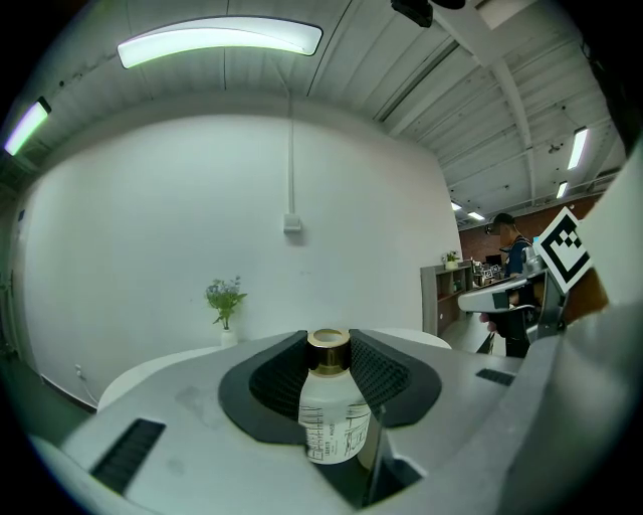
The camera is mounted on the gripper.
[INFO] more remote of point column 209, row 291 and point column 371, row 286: Point column 371, row 286.
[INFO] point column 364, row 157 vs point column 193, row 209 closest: Point column 193, row 209.
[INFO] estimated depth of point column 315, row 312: 76.2cm.
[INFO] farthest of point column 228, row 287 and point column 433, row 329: Point column 433, row 329.
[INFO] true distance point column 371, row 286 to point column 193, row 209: 107.8cm.
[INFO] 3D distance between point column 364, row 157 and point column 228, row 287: 125.4cm.
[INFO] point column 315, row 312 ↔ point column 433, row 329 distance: 92.4cm.
